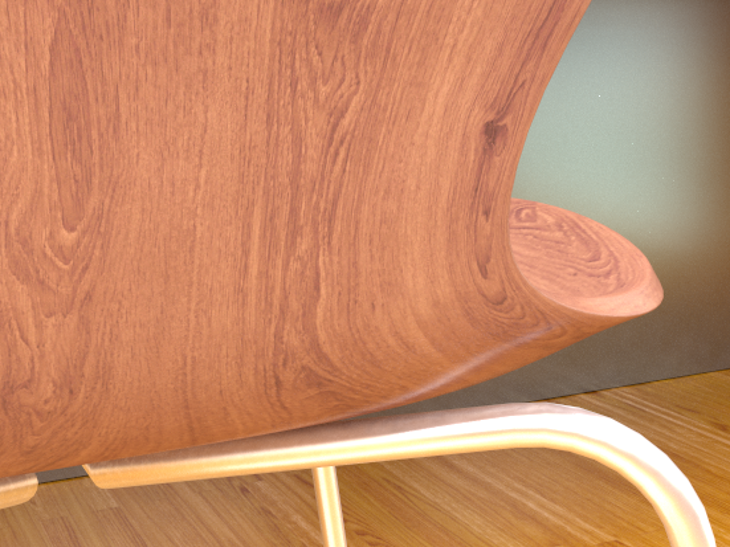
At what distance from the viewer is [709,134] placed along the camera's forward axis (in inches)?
65.1

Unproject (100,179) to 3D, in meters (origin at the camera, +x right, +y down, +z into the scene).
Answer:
(-0.05, -0.02, 0.23)

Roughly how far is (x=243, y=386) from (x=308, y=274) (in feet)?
0.10

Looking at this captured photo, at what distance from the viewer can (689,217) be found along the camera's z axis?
1660 mm

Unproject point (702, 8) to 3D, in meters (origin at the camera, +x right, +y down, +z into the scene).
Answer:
(0.48, -0.37, 1.62)

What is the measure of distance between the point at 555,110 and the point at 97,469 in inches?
50.4

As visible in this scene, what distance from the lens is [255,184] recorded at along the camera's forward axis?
25 centimetres

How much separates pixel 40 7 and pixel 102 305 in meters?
0.06

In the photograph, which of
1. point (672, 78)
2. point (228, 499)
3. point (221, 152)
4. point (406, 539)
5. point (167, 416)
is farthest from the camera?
point (672, 78)

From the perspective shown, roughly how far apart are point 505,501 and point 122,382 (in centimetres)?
103

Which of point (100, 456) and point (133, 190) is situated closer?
point (133, 190)

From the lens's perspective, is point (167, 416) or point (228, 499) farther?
point (228, 499)

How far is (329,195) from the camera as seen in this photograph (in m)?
0.26

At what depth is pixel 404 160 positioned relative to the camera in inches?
10.3

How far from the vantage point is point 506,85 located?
0.27 metres

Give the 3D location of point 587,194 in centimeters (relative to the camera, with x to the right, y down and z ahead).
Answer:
(30, -11, 158)

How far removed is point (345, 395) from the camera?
29 cm

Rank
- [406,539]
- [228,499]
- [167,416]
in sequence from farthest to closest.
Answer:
[228,499] > [406,539] > [167,416]

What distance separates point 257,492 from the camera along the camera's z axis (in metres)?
1.29

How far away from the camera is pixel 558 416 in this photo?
0.31 metres

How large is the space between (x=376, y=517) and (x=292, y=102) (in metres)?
1.00

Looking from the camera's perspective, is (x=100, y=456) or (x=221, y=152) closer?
(x=221, y=152)

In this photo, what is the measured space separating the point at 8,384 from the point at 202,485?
43.4 inches
